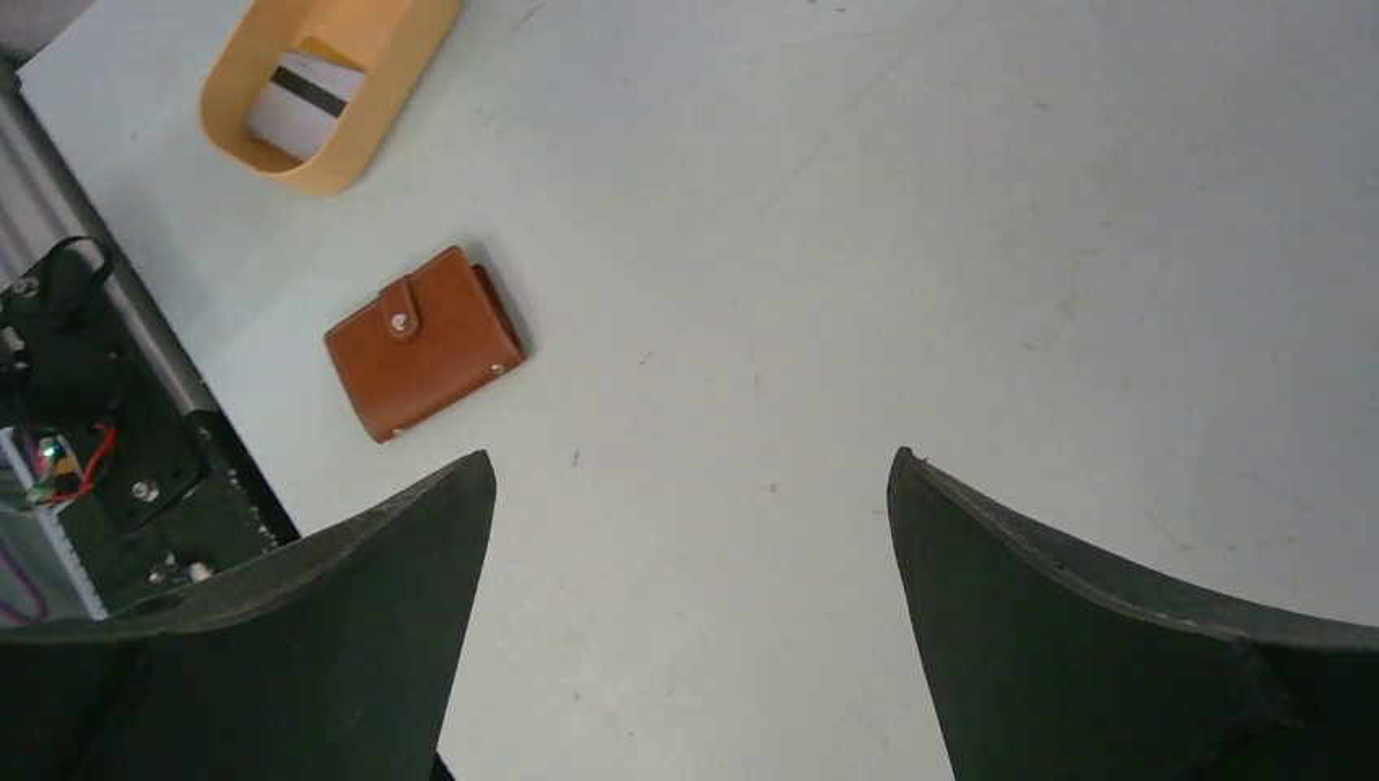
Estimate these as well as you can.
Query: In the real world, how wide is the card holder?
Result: 4.2 inches
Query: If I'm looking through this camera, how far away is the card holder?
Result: 16.4 inches
